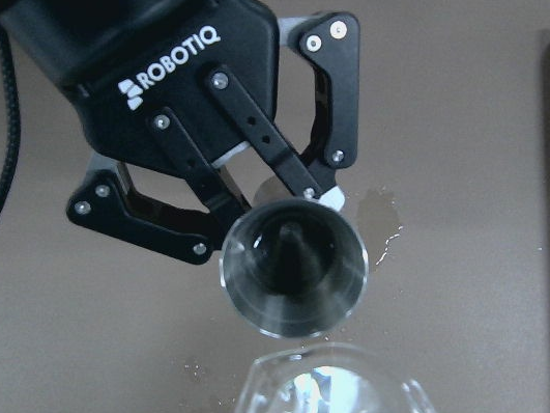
Q: Which of the spot at pixel (232, 153) and the spot at pixel (426, 396) is at the greater distance from the camera?
A) the spot at pixel (426, 396)
B) the spot at pixel (232, 153)
A: A
Q: Tell me if the spot at pixel (127, 239) is farther away than the spot at pixel (404, 75).
A) Yes
B) No
A: B
Q: distance the spot at pixel (540, 104) and the spot at pixel (426, 396)
A) 4.1 centimeters
B) 7.3 centimeters
C) 23.2 centimeters
D) 13.0 centimeters
A: C
Q: How far does the camera sit from the spot at pixel (540, 104)?
A) 65.9 centimeters
B) 18.4 centimeters
C) 124.8 centimeters
D) 34.8 centimeters
A: D
